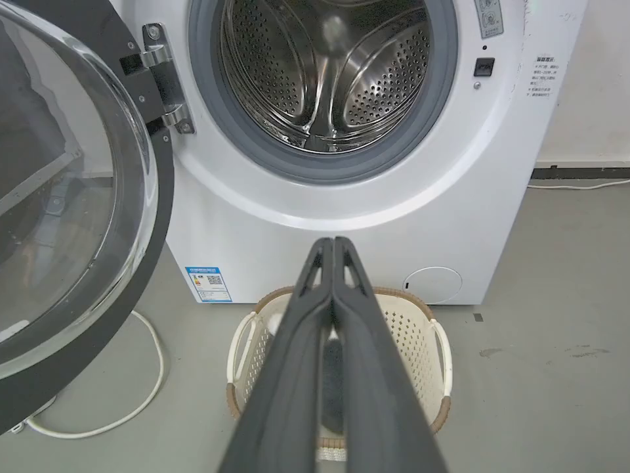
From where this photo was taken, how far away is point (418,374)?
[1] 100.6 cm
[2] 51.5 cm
[2] 51.5 cm

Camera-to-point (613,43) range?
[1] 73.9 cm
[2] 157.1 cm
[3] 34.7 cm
[1] 73.9 cm

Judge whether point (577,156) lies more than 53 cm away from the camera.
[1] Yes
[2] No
[1] Yes

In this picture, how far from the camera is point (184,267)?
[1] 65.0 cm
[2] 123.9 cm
[1] 65.0 cm

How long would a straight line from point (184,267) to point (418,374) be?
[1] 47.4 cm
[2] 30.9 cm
[1] 47.4 cm

